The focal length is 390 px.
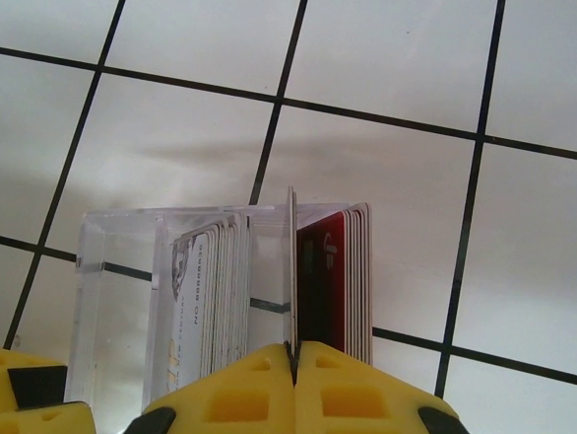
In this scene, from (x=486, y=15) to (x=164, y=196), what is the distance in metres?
0.19

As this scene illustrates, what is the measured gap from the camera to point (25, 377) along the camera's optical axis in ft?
0.48

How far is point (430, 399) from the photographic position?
64 mm

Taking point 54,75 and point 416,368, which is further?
point 54,75

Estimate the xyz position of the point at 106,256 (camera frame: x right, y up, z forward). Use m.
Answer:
(-0.089, -0.019, 0.188)

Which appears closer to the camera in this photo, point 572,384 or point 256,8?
point 572,384

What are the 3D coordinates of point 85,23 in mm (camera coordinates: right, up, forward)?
(-112, 107, 214)

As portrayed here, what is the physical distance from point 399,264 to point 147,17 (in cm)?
18.6

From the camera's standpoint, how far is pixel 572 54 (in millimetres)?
191

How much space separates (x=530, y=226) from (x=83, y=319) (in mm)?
214

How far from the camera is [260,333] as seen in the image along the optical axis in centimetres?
17.6

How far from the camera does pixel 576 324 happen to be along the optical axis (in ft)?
0.55

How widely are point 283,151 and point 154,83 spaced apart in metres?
0.08

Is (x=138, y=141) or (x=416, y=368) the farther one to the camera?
(x=138, y=141)

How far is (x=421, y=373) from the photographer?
0.17 meters

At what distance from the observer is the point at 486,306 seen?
172 mm

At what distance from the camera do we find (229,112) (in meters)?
0.20

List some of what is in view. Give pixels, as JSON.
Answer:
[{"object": "single card", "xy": [291, 268]}]
